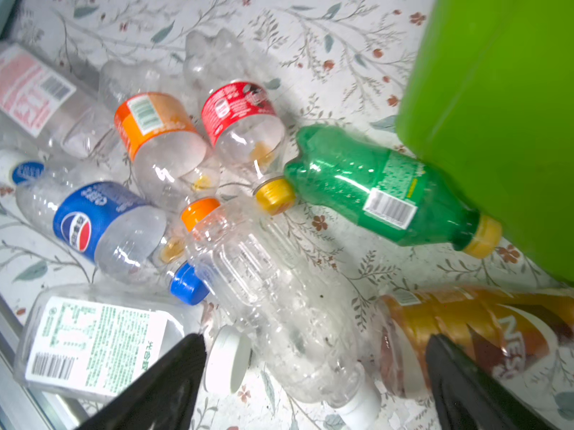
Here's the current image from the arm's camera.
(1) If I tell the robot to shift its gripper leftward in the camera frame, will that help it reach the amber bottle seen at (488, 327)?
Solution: No.
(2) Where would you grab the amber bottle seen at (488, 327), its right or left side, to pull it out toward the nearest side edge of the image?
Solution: Right.
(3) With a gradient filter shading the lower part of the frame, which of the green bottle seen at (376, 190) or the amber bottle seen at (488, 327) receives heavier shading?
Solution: The amber bottle.
